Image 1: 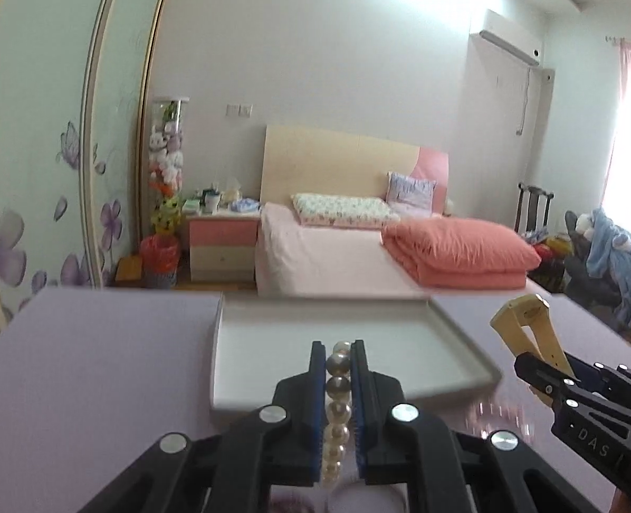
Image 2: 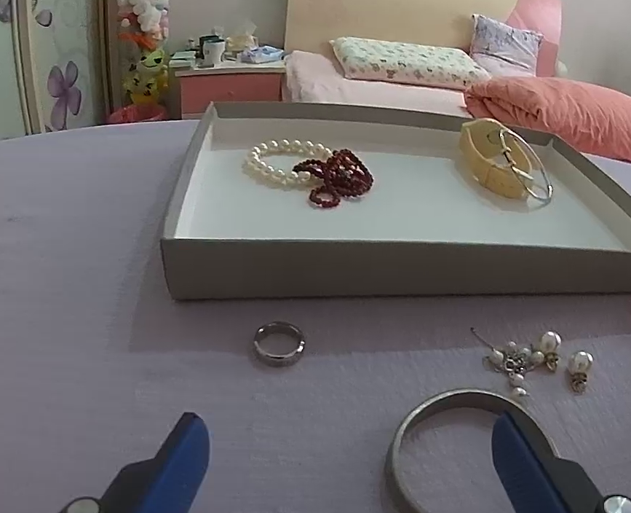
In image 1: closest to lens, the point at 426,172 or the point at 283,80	The point at 283,80.
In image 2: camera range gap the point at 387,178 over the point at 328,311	0.12 m.
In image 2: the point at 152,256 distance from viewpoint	0.24 m.
